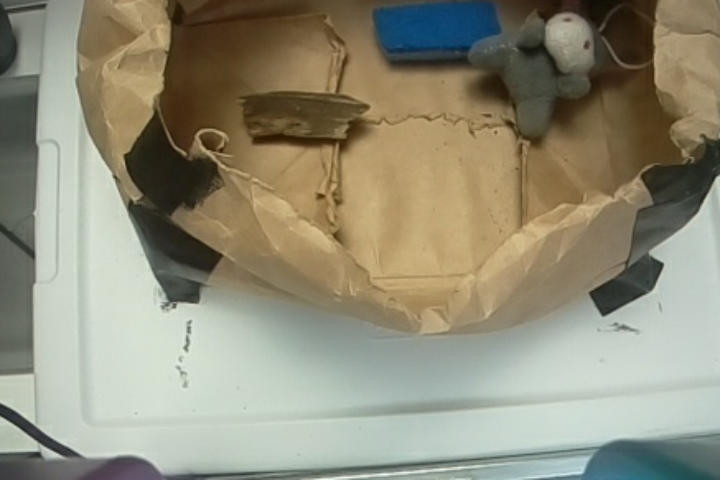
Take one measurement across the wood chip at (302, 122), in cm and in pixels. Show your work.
True size ≈ 2.5 cm
Endpoints: (302, 139), (304, 92)
Size in pixels = √((304 - 302)² + (139 - 92)²) = 47 px
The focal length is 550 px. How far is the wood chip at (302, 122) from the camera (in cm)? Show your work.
Depth = focal length · true size / size in pixels = 550 · 2.5 / 47 = 29.3 cm
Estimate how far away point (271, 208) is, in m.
0.17
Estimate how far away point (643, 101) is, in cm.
26.4
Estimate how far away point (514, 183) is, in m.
0.30
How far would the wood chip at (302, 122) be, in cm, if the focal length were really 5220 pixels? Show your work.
Depth = focal length · true size / size in pixels = 5220 · 2.5 / 47 = 277.7 cm
